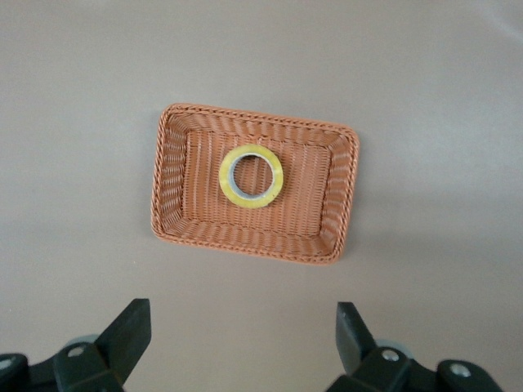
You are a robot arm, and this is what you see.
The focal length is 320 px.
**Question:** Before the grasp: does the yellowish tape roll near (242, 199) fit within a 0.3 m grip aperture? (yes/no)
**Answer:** yes

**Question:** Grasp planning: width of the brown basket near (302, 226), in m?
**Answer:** 0.244 m

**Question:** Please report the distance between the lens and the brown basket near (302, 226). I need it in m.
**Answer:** 0.613 m

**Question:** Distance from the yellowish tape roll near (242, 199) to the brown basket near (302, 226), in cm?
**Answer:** 13.0 cm

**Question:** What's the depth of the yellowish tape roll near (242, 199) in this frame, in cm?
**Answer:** 58.2 cm

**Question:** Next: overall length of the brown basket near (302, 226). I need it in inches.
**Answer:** 13.7 in

